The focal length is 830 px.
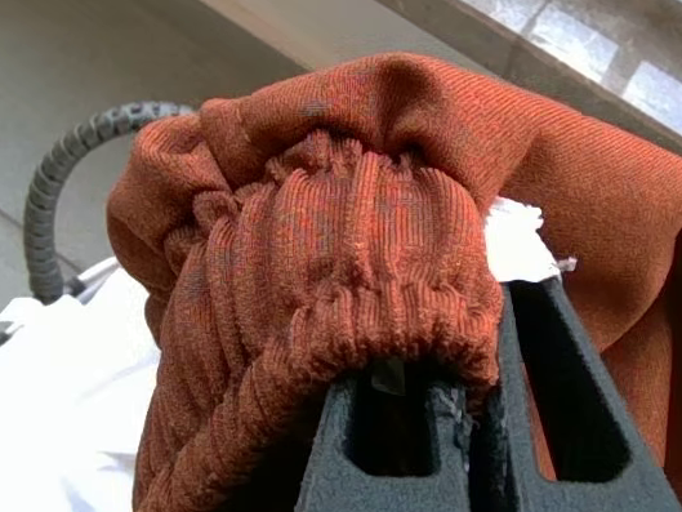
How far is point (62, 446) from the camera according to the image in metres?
0.296

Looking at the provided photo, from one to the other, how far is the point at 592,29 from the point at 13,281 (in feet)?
1.685

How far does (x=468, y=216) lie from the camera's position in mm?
97

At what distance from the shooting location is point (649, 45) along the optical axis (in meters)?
0.502

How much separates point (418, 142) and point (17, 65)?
78.4 cm

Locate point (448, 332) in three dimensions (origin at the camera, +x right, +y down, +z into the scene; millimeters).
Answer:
(11, 8, 85)

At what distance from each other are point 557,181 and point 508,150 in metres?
0.020

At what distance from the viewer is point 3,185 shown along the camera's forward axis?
2.510 ft

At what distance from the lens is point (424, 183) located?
103 millimetres

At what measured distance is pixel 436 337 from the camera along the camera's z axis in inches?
3.39

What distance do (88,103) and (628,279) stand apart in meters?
0.721

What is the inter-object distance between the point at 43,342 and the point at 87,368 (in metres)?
0.049

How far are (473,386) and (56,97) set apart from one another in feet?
2.551

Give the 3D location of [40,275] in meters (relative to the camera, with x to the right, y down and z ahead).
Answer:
(-0.130, 0.008, 0.375)

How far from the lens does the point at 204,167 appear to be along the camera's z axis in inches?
4.55

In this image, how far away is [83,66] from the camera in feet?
2.649

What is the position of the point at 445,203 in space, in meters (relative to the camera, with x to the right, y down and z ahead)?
(0.012, -0.006, 0.098)

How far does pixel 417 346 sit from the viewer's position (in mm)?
86
